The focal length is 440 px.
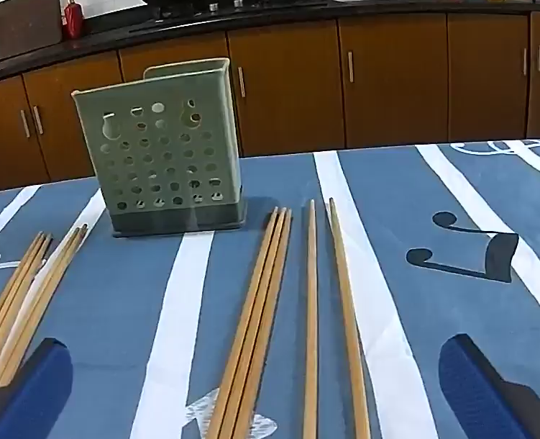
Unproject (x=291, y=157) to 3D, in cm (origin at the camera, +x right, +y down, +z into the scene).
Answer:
(2.6, -7.5, 53.4)

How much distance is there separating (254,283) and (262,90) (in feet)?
4.15

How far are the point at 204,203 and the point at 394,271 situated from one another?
0.17 meters

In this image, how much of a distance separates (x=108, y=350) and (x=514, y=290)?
28.2 cm

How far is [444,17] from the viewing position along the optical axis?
138.8 cm

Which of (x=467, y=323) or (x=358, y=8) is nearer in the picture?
(x=467, y=323)

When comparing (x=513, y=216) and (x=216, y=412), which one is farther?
(x=513, y=216)

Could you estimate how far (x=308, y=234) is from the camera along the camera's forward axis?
1.203ft

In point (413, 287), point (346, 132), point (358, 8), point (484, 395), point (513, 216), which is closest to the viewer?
point (484, 395)

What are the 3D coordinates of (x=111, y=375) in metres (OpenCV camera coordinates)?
(-0.098, 0.096, 0.249)

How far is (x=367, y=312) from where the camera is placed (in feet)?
0.92

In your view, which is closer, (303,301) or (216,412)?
(216,412)

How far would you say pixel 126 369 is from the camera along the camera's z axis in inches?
9.97

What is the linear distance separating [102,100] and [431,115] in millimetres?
1464

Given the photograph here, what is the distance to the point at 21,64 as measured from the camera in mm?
1348

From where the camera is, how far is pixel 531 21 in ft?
4.54

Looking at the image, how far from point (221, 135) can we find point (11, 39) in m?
1.96

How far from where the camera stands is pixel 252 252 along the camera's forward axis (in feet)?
1.18

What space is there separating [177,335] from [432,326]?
0.17 meters

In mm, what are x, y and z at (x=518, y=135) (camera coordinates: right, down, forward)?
(1035, -347, 1608)

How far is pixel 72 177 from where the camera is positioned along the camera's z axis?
155.9cm

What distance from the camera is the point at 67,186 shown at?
1.756 feet

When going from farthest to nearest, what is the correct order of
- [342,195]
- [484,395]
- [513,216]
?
1. [342,195]
2. [513,216]
3. [484,395]
